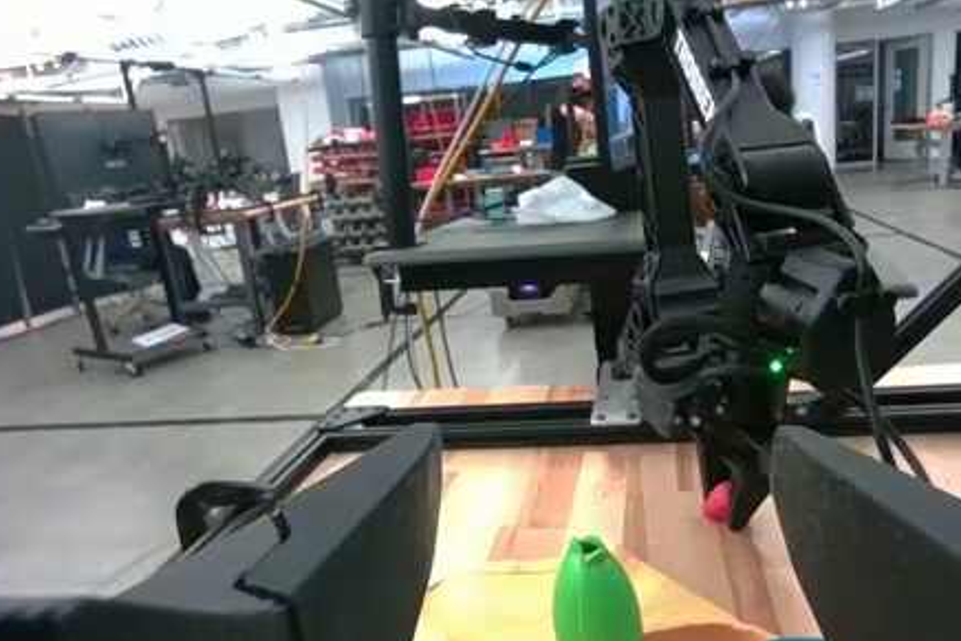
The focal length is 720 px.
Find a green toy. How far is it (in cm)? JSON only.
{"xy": [594, 595], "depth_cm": 38.2}
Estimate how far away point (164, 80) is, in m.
5.061
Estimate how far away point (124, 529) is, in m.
2.491
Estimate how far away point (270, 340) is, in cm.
473.8
